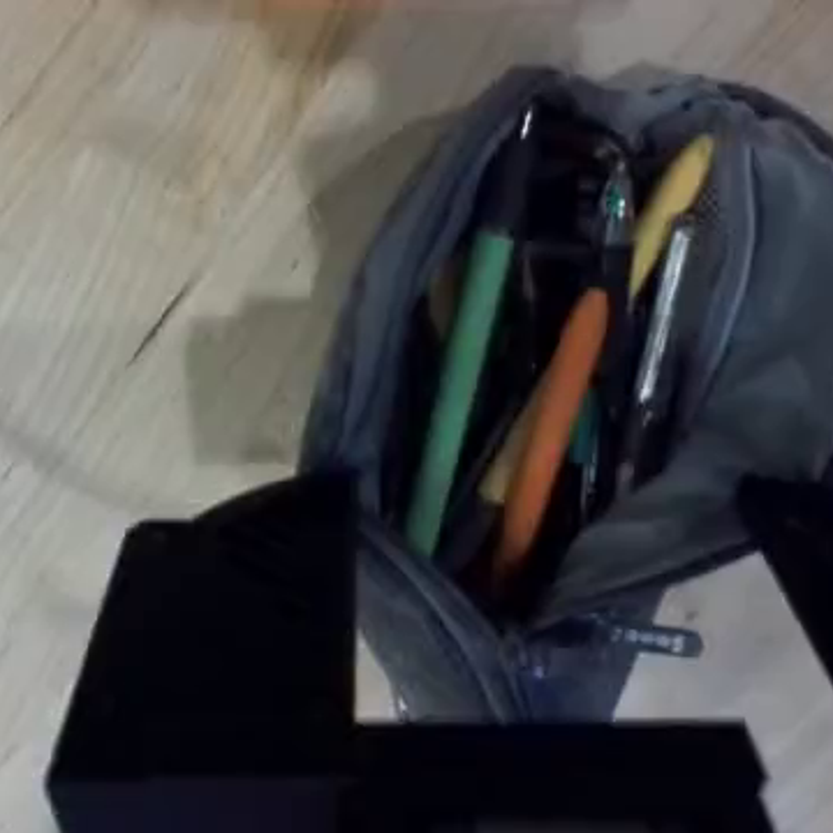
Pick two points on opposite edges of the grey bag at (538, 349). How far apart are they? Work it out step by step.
True size ≈ 12.5 cm
Endpoints: (394, 211), (746, 549)
Size in the image = √((746 - 394)² + (549 - 211)²) = 488 px
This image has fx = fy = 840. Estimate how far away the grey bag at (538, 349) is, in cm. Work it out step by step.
Depth = focal length × true size / size in the image = 840 × 12.5 / 488 = 21.5 cm
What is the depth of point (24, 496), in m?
0.27
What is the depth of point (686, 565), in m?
0.22
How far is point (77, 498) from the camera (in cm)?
27.4
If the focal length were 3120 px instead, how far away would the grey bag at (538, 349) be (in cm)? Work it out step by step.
Depth = focal length × true size / size in the image = 3120 × 12.5 / 488 = 79.9 cm
